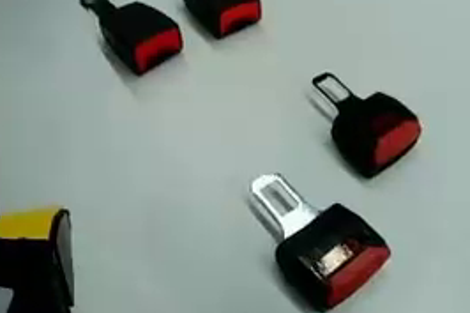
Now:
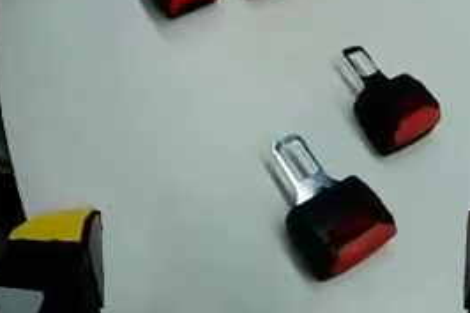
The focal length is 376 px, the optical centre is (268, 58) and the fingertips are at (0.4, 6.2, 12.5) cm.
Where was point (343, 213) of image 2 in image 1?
[332, 241]
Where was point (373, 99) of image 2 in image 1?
[349, 123]
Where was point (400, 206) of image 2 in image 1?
[390, 227]
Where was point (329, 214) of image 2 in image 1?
[318, 245]
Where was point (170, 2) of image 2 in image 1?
[136, 59]
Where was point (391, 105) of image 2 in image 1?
[368, 126]
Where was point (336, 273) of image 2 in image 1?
[335, 302]
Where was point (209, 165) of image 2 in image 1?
[190, 211]
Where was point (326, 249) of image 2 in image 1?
[320, 279]
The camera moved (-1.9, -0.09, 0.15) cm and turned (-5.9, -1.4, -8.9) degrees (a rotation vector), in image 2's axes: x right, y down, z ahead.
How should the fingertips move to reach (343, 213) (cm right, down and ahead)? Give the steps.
Match in image 1: (332, 241)
Lens distortion: too large to triangulate
Depth by eye ~ 20.0 cm
Right of the camera ~ 4.3 cm
Down from the camera ~ 8.9 cm
Offset = (right, down, depth) - fingertips = (4.3, 8.9, 20.0) - (0.4, 6.2, 12.5) = (3.9, 2.7, 7.5) cm
Would the fingertips close on that exact spot? no
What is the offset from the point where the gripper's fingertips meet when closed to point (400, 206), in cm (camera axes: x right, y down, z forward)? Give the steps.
Match in image 1: (390, 227)
Lens distortion: too large to triangulate
Depth by eye ~ 23.5 cm
Right of the camera ~ 9.1 cm
Down from the camera ~ 10.2 cm
Offset = (right, down, depth) - fingertips = (9.1, 10.2, 23.5) - (0.4, 6.2, 12.5) = (8.7, 4.0, 11.0) cm
Would the fingertips close on that exact spot? no
